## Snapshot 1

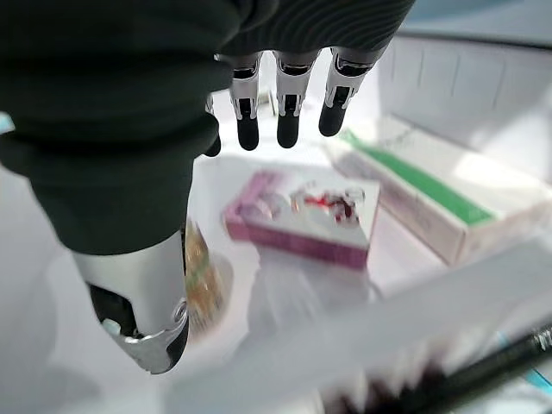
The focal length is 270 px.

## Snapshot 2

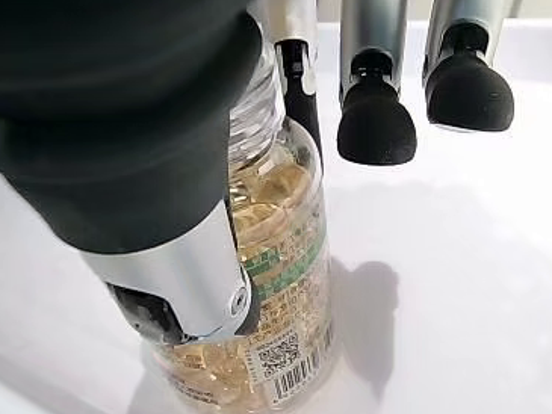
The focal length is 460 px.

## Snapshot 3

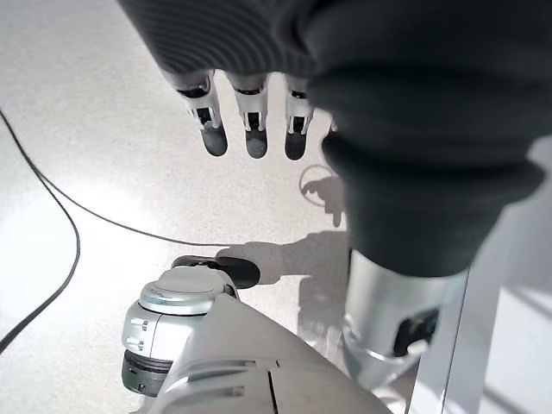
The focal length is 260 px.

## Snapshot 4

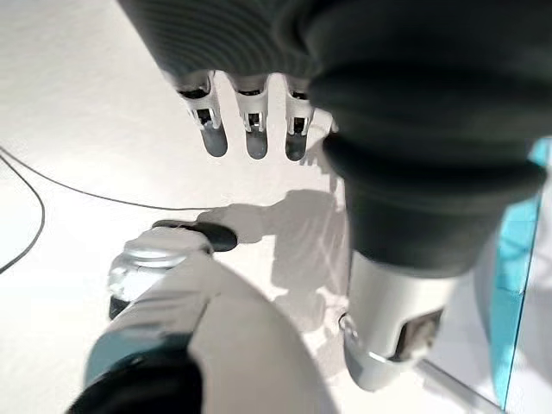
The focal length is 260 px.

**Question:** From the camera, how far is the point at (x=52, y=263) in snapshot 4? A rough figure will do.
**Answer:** 56cm

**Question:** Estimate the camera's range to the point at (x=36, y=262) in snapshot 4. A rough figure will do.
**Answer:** 55cm

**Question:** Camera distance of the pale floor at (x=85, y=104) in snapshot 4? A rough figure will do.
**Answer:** 57cm

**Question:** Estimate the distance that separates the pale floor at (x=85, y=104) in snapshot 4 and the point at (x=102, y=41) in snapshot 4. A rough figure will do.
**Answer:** 14cm

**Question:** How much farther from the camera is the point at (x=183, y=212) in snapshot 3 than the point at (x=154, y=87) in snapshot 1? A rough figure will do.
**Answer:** 55cm

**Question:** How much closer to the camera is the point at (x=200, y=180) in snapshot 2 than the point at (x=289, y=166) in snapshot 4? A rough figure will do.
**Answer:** 65cm

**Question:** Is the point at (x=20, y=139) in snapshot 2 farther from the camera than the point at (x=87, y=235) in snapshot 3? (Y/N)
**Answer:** N

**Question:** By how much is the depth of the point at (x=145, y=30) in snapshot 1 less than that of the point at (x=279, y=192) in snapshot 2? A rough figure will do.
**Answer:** 5cm

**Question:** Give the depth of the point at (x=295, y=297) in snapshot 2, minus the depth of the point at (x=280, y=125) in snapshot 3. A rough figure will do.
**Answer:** -58cm

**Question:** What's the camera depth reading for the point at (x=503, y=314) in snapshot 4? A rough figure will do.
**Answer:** 42cm

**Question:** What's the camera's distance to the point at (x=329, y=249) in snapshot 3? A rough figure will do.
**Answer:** 68cm

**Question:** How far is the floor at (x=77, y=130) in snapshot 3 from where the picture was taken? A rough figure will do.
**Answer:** 55cm

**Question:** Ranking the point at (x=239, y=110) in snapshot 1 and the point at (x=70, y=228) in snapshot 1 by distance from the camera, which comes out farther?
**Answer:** The point at (x=239, y=110) in snapshot 1

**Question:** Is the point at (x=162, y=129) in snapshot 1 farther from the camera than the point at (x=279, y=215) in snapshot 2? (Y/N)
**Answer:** N

